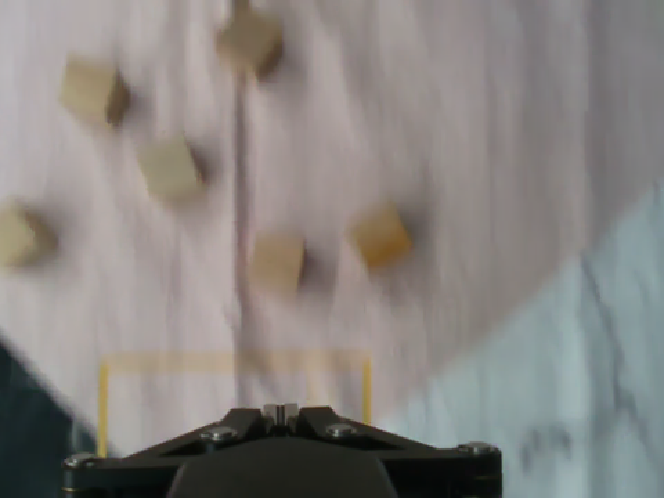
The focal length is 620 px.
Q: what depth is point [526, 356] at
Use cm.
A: 40.5 centimeters.
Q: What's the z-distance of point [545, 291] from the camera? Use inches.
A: 16.0 inches.
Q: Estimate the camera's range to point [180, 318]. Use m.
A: 0.392 meters.
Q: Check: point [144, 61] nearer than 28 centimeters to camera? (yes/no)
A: No.
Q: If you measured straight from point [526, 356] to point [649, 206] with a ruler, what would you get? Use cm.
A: 12.3 centimeters.
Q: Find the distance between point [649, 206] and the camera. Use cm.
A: 41.1 centimeters.
